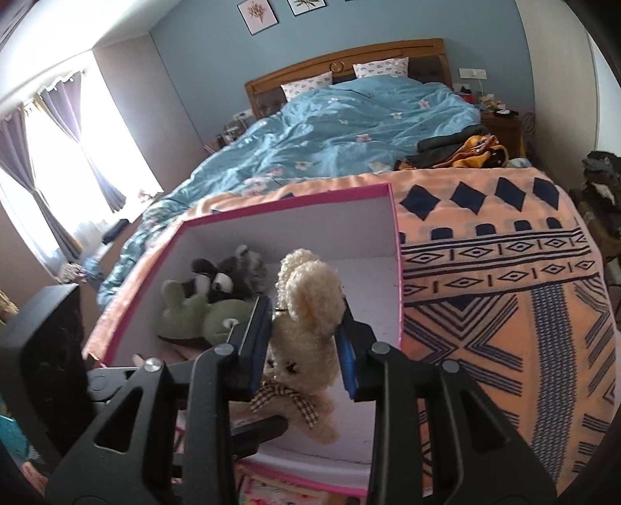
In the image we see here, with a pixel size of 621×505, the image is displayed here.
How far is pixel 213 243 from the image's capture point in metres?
0.341

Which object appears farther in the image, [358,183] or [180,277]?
[358,183]

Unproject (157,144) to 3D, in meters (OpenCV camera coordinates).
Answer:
(-1.539, -1.071, 2.072)

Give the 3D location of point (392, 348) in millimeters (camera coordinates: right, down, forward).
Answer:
(33, 38, 76)

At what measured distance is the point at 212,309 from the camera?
245 mm

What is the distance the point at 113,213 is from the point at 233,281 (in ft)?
8.317

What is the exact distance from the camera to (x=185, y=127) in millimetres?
2343

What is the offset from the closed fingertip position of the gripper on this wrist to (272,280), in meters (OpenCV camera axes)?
(-0.040, 0.013, 0.191)

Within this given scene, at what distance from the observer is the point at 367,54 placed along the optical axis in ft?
4.411

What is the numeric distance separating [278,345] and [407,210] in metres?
0.293

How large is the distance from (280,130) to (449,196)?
143.2 centimetres

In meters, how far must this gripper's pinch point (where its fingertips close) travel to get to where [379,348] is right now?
0.059

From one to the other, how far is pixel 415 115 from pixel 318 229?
110.1 cm

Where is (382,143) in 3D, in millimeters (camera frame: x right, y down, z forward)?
(281, -347, 741)

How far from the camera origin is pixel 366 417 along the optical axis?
0.161 m

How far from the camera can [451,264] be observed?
238mm

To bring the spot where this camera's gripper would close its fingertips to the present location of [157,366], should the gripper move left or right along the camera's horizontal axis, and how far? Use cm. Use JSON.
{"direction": "left", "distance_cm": 5.0}

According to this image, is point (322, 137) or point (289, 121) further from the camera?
point (289, 121)

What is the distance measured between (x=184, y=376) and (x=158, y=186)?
265.5 centimetres

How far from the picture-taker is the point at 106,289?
842 millimetres

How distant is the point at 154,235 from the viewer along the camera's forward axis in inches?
32.05

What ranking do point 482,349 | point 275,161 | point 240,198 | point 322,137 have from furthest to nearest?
point 322,137
point 275,161
point 240,198
point 482,349

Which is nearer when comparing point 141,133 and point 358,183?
point 358,183

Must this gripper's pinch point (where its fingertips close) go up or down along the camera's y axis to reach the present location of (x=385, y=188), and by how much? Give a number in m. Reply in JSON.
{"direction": "up", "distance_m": 0.088}

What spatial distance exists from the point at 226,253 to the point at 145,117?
2.552m

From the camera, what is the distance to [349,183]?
0.415m

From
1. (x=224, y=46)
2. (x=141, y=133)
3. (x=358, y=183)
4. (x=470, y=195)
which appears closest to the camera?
(x=470, y=195)
